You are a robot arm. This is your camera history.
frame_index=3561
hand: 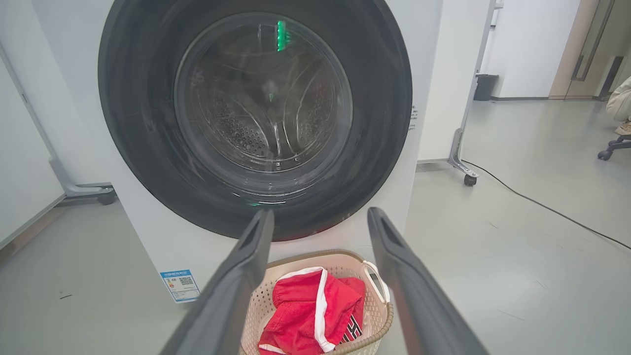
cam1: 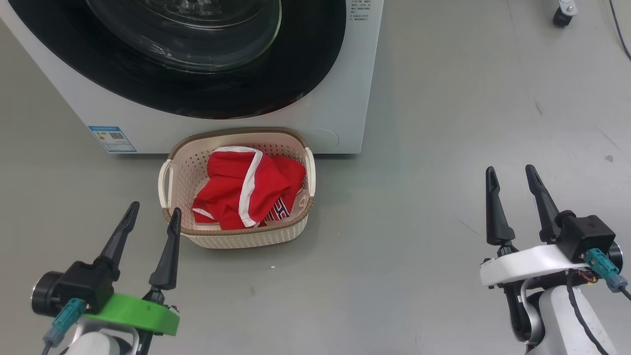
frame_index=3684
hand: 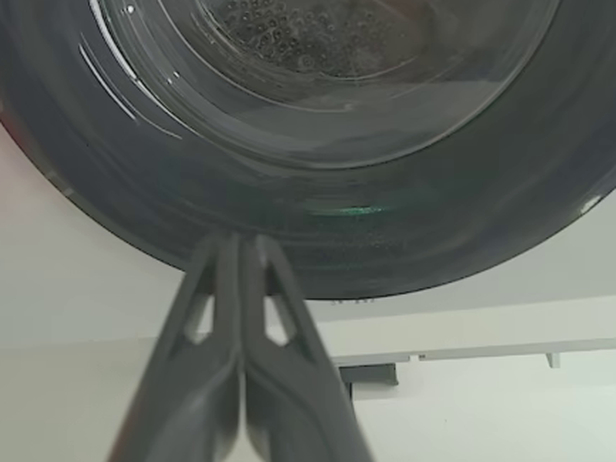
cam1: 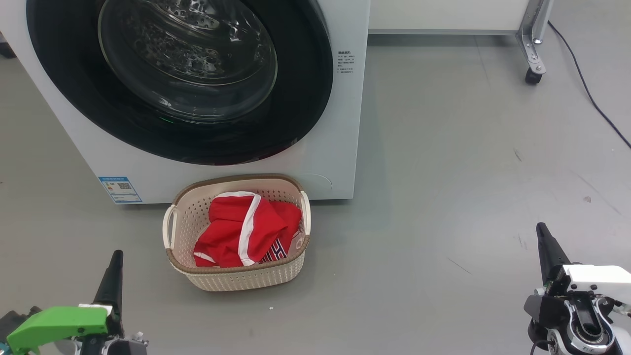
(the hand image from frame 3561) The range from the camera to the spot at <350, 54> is 32.4 cm.
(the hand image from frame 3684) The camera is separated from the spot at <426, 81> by 41.8 cm.
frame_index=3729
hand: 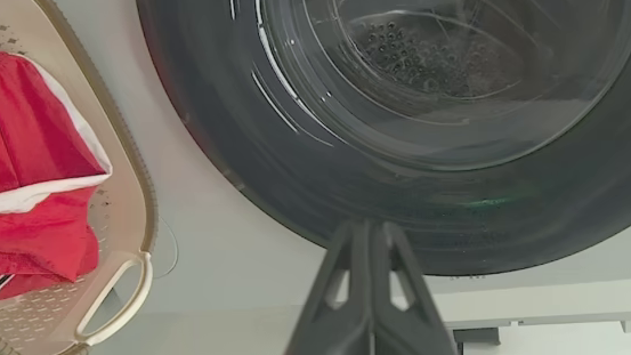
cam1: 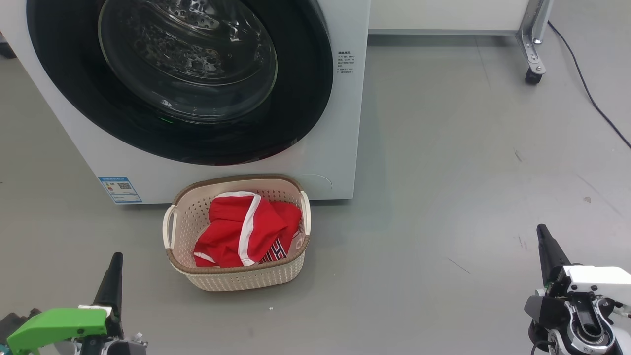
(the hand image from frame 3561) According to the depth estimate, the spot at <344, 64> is 33.1 cm from the camera.
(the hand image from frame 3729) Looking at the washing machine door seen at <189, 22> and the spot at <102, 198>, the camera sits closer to the washing machine door seen at <189, 22>.
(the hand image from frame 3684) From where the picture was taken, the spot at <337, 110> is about 43.2 cm away.
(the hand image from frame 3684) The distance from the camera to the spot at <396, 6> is 40.4 cm.
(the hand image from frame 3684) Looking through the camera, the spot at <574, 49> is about 38.5 cm away.
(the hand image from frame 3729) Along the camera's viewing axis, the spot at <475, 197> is 42.2 cm out.
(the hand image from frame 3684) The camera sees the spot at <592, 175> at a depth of 41.6 cm.
